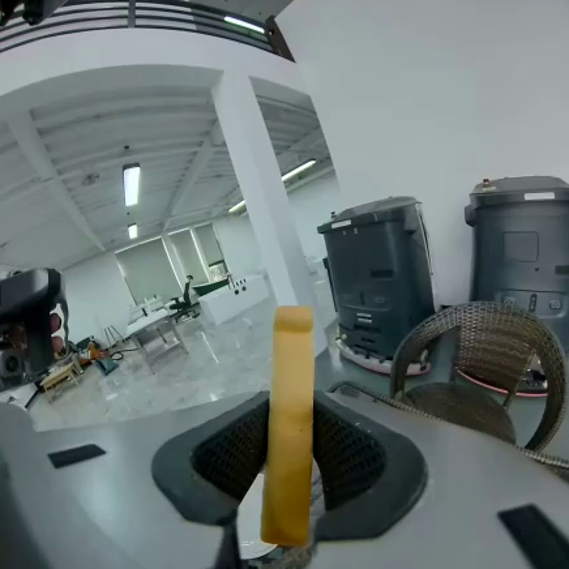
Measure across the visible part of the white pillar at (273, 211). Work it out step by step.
True size ≈ 28.7 cm
Opposite edges: (250, 219), (289, 207)
Size in the image = √((289 − 250)² + (219 − 207)²) = 41 px
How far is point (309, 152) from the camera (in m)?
3.152
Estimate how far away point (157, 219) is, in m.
4.152
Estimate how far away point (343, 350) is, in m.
1.411
